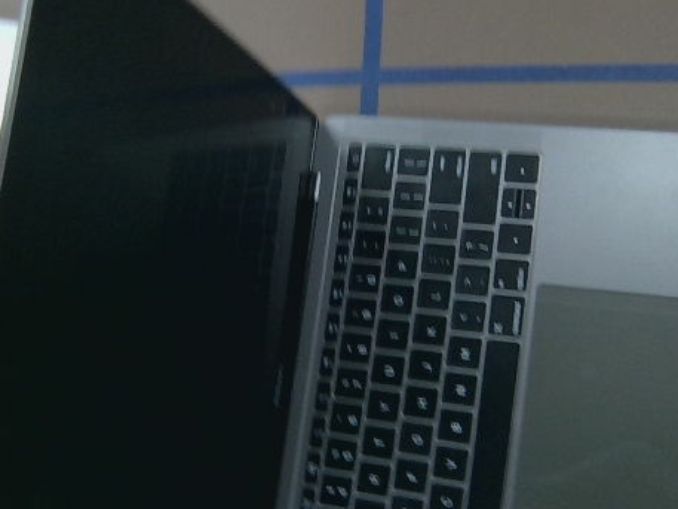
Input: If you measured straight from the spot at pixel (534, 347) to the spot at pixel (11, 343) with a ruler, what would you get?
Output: roughly 26.1 cm
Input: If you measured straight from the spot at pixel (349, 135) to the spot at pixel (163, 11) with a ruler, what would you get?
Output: roughly 17.4 cm
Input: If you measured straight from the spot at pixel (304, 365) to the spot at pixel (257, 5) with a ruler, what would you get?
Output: roughly 21.8 cm
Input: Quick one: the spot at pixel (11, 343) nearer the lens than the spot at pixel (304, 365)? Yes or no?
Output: yes
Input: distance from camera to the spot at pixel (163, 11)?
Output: roughly 22.8 cm
